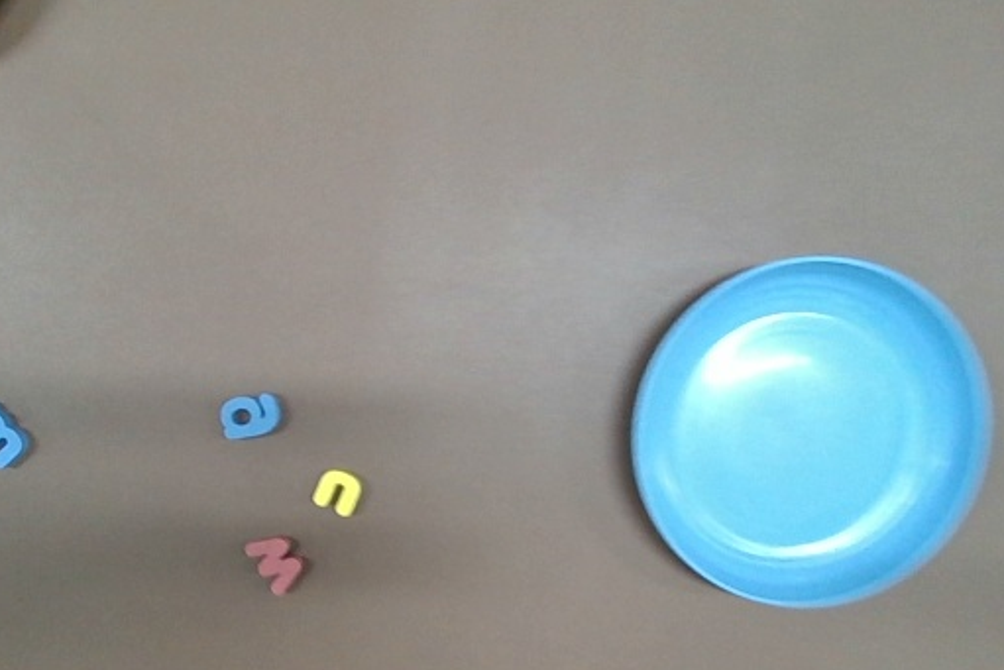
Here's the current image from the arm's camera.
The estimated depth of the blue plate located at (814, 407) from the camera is 44 centimeters.
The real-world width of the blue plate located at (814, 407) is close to 20 centimeters.
